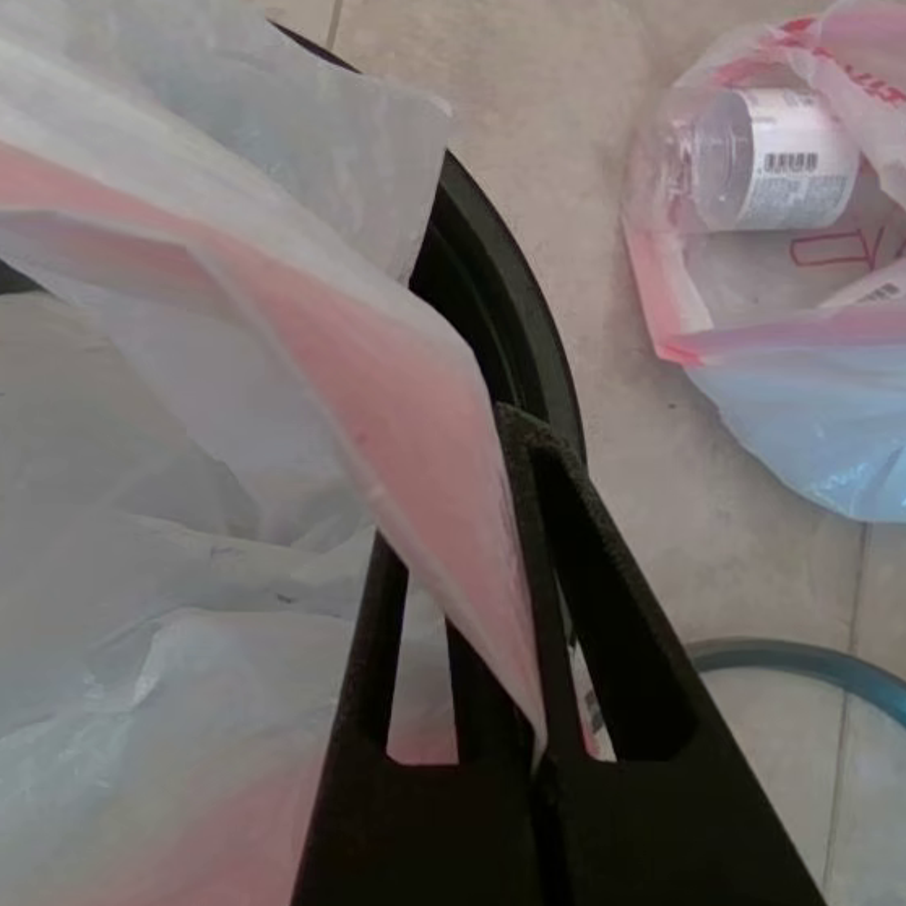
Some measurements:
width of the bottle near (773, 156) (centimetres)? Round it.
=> 7
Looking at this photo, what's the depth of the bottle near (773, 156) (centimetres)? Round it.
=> 45
